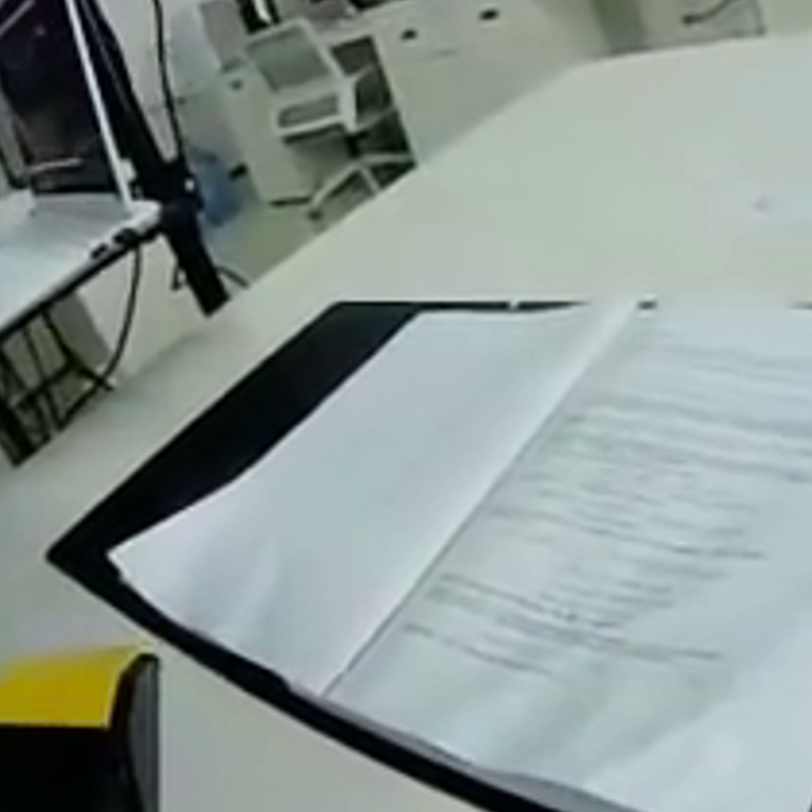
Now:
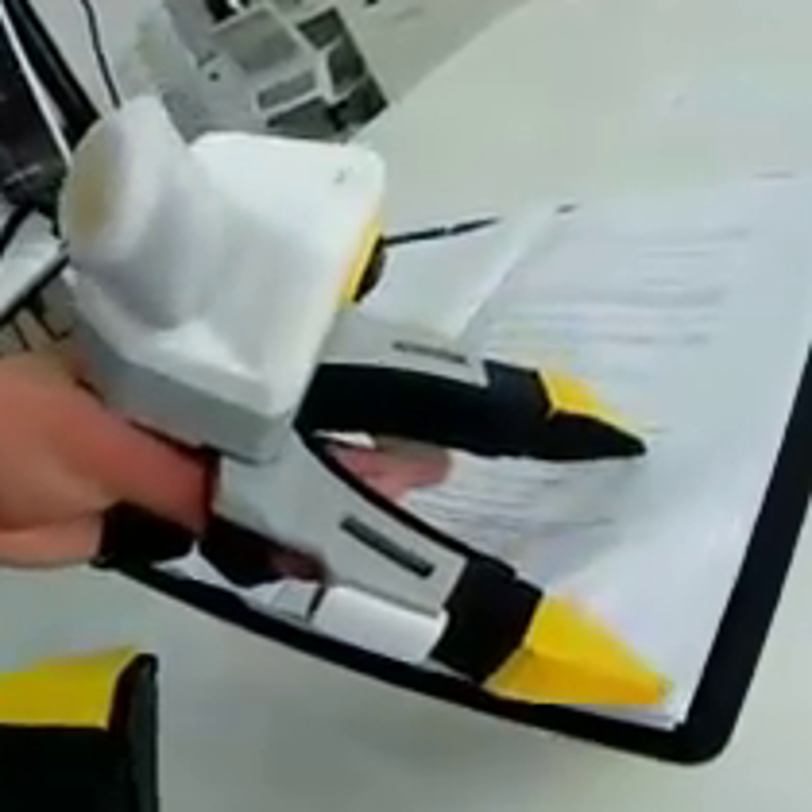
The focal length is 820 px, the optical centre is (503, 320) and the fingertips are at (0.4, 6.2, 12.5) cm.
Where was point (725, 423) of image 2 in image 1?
out of view
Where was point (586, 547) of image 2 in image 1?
[683, 675]
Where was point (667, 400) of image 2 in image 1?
[771, 533]
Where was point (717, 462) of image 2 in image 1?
out of view
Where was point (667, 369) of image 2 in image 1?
[771, 501]
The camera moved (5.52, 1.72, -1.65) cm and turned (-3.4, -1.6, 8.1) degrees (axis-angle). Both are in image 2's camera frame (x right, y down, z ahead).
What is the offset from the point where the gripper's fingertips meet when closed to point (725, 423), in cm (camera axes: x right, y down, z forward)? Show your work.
Match in image 1: out of view, so can't triangulate
Depth by eye ≈ 29.3 cm
Right of the camera ≈ 8.2 cm
Down from the camera ≈ 3.8 cm
Offset = (right, down, depth) − fingertips = (8.2, 3.8, 29.3) − (0.4, 6.2, 12.5) = (7.8, -2.4, 16.8) cm
Is that point where the fingertips would close? no
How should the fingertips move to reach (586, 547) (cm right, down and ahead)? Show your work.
Match in image 1: (683, 675)
Lens distortion: too large to triangulate
Depth by eye ≈ 27.2 cm
Right of the camera ≈ 2.9 cm
Down from the camera ≈ 7.7 cm
Offset = (right, down, depth) − fingertips = (2.9, 7.7, 27.2) − (0.4, 6.2, 12.5) = (2.5, 1.5, 14.7) cm
Is that point where the fingertips would close? no
